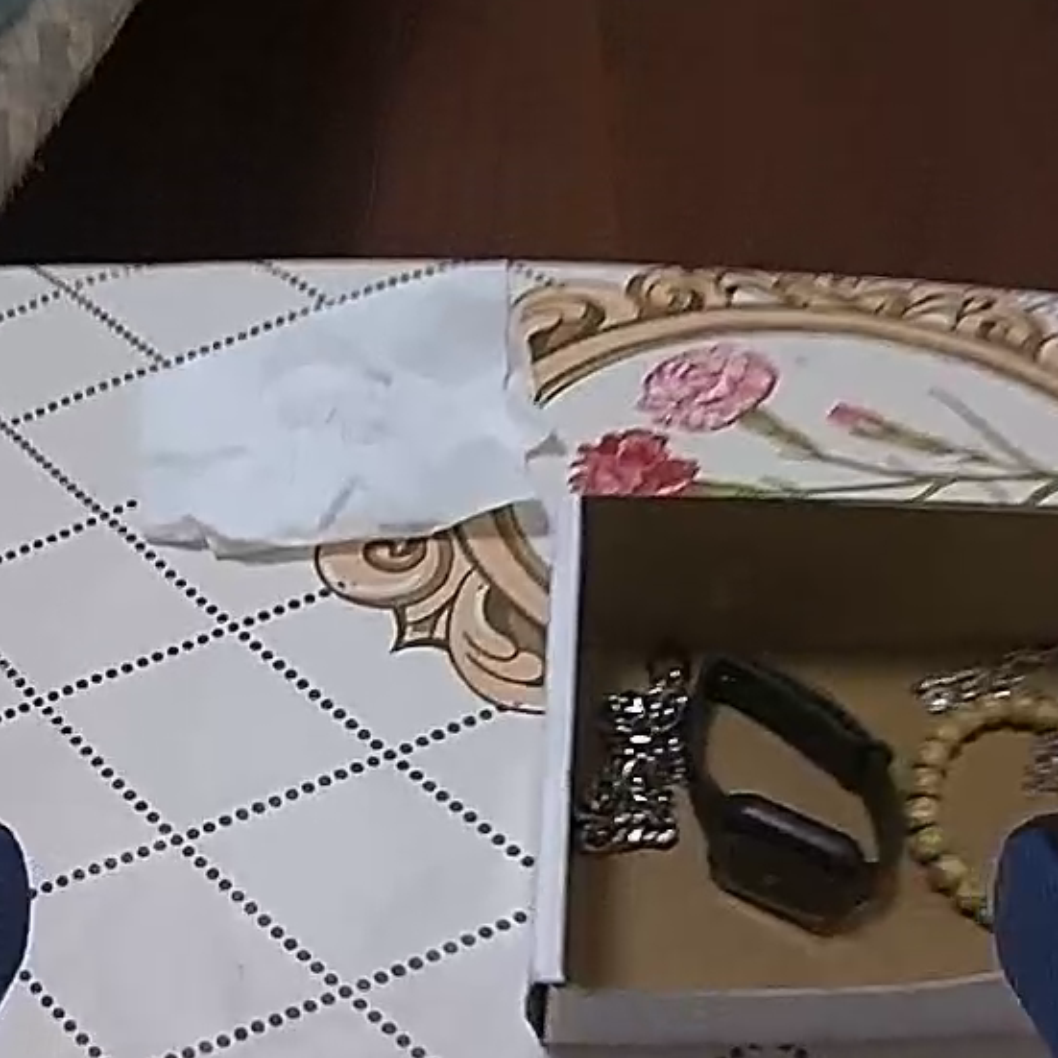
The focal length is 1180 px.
Prompt: Moving the white cardboard box seen at (853, 598) the least distance sideways to touch a side border, which border, right or left, would it touch?
Response: right

Prompt: Pushing it toward the image centre, which direction does the white cardboard box seen at (853, 598) go: left or right?
Response: left

